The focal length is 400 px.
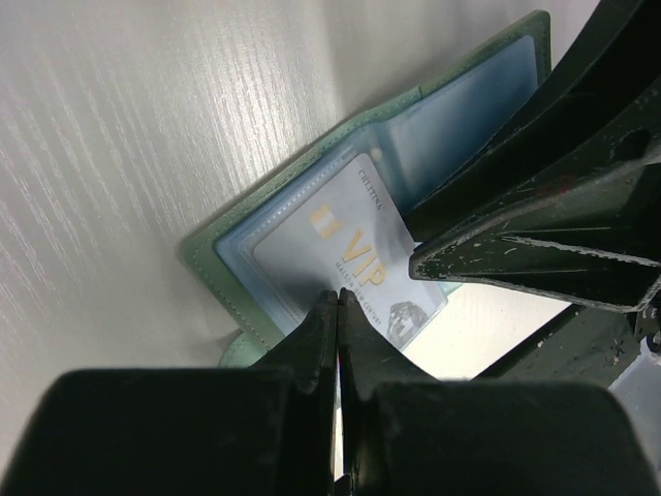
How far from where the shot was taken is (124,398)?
3.3 cm

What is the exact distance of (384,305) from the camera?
159mm

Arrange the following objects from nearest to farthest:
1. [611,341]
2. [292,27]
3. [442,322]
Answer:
[292,27] < [442,322] < [611,341]

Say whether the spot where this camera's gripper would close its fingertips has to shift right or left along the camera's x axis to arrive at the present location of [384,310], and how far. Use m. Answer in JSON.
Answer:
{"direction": "right", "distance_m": 0.018}

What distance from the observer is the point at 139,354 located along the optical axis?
12.8 cm

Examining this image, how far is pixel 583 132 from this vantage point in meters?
0.14

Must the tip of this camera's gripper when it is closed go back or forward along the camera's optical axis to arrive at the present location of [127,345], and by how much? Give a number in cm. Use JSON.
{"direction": "back", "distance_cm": 2.4}

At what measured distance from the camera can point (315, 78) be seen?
134 mm

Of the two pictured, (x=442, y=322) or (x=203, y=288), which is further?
(x=442, y=322)

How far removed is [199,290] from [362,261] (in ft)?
0.19

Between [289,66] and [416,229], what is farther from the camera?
[416,229]

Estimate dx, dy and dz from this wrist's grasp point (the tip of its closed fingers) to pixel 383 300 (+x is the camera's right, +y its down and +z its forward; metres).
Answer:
(0.018, 0.001, 0.009)

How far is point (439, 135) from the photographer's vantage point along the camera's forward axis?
0.15 m

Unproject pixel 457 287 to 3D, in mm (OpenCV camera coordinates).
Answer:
(61, 20, 204)

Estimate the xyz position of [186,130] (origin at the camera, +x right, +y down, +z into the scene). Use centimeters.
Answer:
(-4.4, -3.4, 11.7)

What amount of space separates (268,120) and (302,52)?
0.081ft

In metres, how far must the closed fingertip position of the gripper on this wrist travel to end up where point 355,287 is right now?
0.008

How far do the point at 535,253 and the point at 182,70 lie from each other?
128 mm

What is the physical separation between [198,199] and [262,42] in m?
0.05

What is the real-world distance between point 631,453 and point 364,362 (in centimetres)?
5.5

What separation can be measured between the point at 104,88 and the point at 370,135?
0.08 m

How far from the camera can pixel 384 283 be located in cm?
15.6

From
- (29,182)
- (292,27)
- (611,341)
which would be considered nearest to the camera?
(29,182)

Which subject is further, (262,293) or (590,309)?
(590,309)

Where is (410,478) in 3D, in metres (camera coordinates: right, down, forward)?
(0.005, 0.017, 0.029)

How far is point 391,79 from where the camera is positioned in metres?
0.15

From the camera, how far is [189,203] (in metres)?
0.12
